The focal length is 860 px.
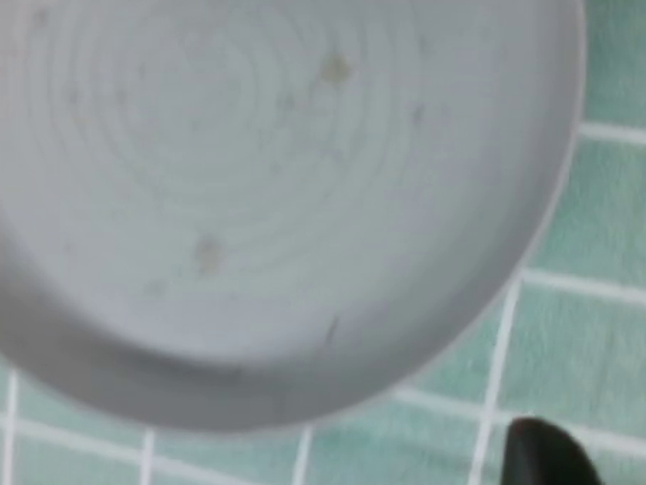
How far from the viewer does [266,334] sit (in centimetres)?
25.6

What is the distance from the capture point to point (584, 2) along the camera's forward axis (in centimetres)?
21.7

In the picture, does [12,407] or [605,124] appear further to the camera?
[12,407]

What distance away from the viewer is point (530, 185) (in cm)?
22.7

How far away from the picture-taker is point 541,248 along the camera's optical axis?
9.14 inches

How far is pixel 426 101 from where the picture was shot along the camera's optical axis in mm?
235

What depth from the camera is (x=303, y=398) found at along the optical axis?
0.812 feet

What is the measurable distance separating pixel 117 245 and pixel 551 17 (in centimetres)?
13.9

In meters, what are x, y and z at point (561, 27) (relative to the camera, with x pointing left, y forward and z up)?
(-0.058, 0.215, 0.052)

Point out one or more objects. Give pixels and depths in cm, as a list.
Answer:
- plate [216, 132]: 24.9 cm

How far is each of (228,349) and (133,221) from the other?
0.049m

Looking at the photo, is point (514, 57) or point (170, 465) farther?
point (170, 465)

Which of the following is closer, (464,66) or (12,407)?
(464,66)

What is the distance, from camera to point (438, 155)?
237mm

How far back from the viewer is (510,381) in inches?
9.54

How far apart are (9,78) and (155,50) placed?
0.161 ft

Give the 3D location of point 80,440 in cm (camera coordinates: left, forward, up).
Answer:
(7.9, 27.8, -6.5)

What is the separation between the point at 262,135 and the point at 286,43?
2.7 cm
